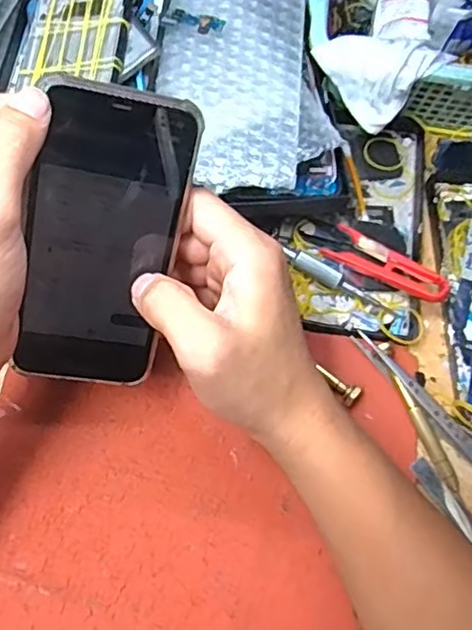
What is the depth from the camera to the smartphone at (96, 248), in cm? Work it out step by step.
Edges: (124, 85), (80, 380)
True size parallel to the image plane: about 14.7 cm
Size in pixels = sqrt((124 - 80)^2 + (380 - 85)^2) = 298 px
Focal length: about 590 px
Depth = focal length * true size / size in pixels = 590 * 14.7 / 298 = 29.1 cm
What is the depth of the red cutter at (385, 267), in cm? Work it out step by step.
Edges: (337, 228), (449, 288)
True size parallel to the image plane: about 8.4 cm
Size in pixels = sqrt((449 - 337)^2 + (288 - 228)^2) = 127 px
Depth = focal length * true size / size in pixels = 590 * 8.4 / 127 = 39.0 cm
